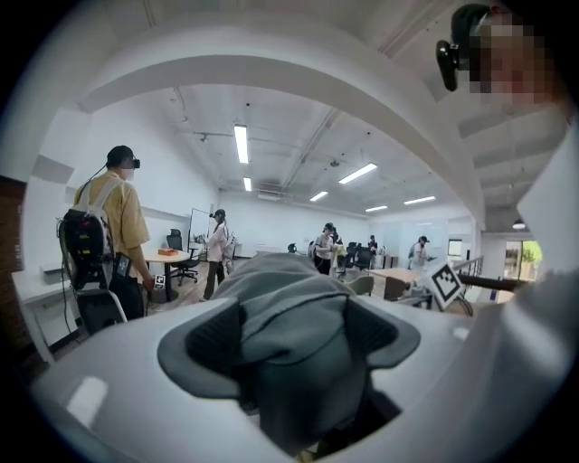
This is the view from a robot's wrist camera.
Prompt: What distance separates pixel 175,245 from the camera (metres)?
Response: 2.561

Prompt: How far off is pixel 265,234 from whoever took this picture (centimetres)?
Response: 573.9

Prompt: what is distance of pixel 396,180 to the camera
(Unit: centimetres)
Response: 410.9

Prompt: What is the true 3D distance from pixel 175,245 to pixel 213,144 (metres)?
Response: 2.662

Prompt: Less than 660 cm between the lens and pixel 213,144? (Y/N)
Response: Y

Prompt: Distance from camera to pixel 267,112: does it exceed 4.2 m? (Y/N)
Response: N

